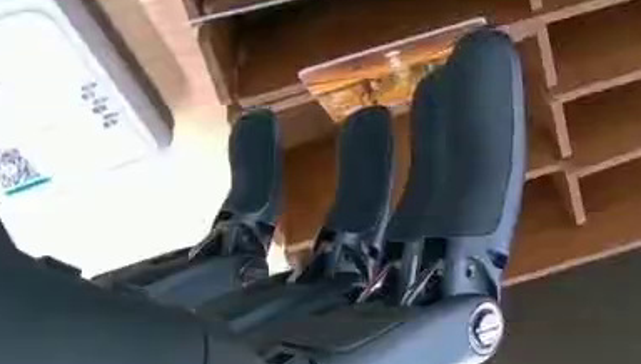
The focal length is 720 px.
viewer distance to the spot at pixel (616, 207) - 10.1in
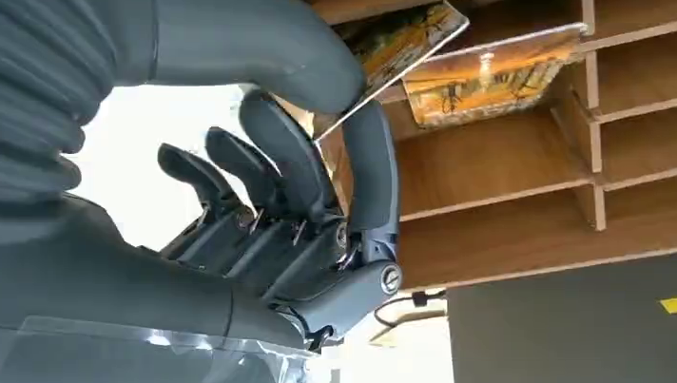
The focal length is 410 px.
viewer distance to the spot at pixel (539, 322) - 11.2in
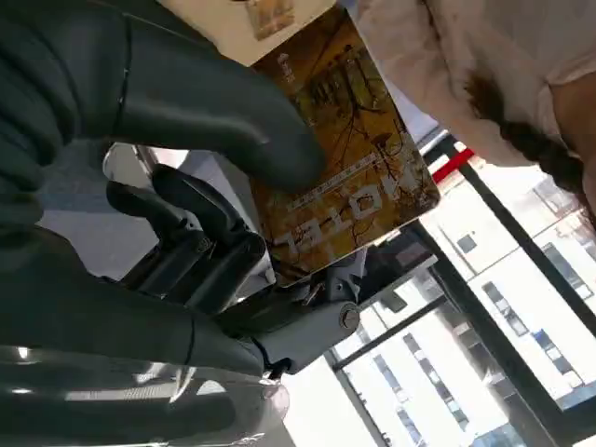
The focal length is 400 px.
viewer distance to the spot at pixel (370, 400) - 133.2in
